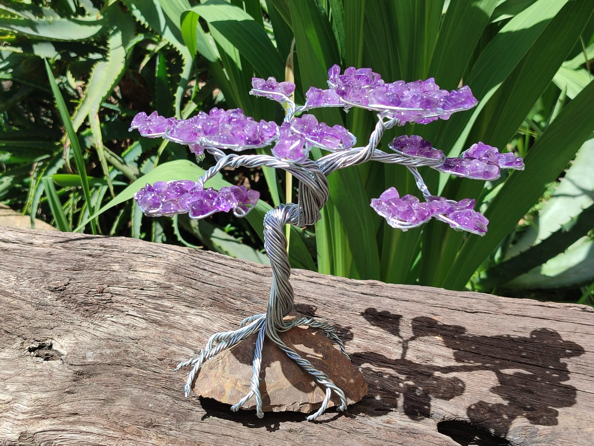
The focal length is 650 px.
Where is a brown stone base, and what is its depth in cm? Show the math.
Position in the image: (281, 374)
Edge pixels: (196, 376), (359, 372)
Size in the image = sqrt((359 - 196)**2 + (376 - 372)**2) = 163 px
Actual size ~ 10.0 cm
Distance = focal length * actual size / size in the image = 650 * 10.0 / 163 = 39.9 cm
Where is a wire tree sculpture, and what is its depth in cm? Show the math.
Position in the image: (315, 184)
Edge pixels: (178, 365), (469, 94)
Size in the image = sqrt((469 - 178)**2 + (365 - 94)**2) = 398 px
Actual size ~ 21.1 cm
Distance = focal length * actual size / size in the image = 650 * 21.1 / 398 = 34.5 cm
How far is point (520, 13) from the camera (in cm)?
49.7
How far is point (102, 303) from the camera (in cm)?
48.9
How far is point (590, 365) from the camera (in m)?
0.443
